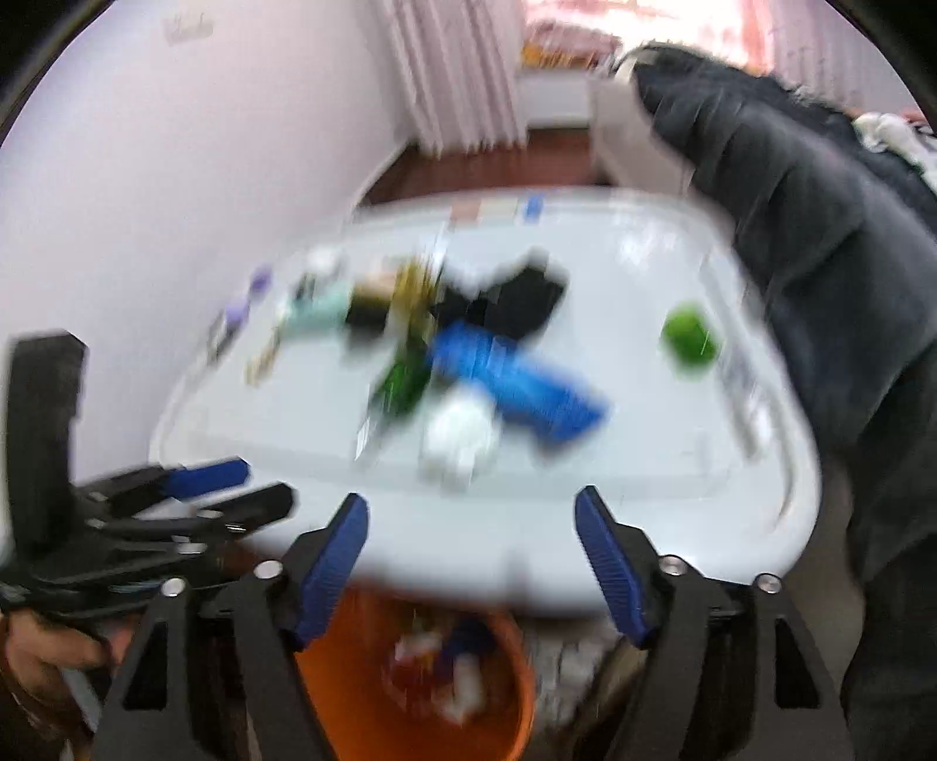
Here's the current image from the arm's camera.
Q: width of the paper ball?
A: About 4.6 centimeters
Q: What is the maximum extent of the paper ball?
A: About 6.7 centimeters
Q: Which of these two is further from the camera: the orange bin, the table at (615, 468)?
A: The orange bin
